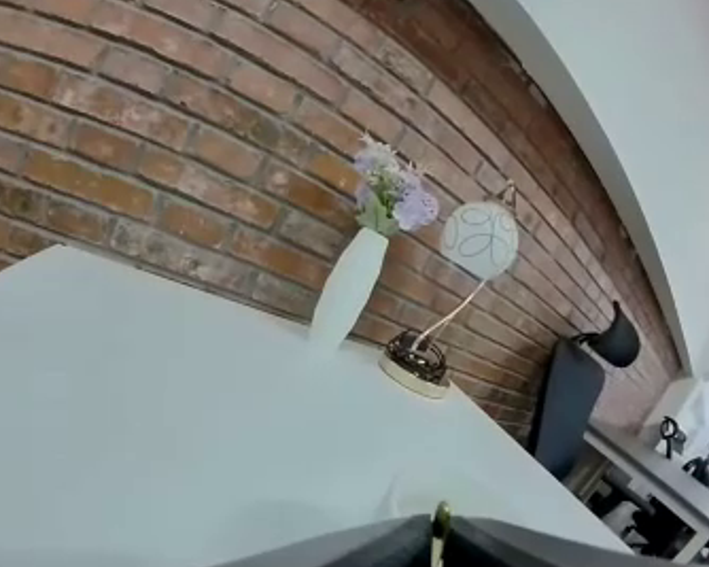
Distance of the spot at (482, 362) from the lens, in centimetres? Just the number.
84.6
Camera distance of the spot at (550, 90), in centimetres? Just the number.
58.9
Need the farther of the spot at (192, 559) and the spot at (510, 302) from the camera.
spot at (510, 302)
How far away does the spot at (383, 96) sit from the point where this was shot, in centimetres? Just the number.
57.2
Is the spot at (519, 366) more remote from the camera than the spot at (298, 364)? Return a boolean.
true
